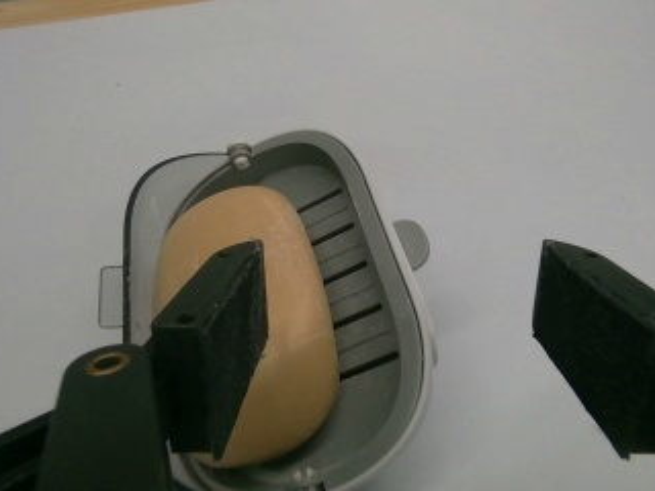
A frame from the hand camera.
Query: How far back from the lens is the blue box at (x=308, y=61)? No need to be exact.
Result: no blue box visible
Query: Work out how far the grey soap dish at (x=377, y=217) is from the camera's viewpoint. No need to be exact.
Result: roughly 0.16 m
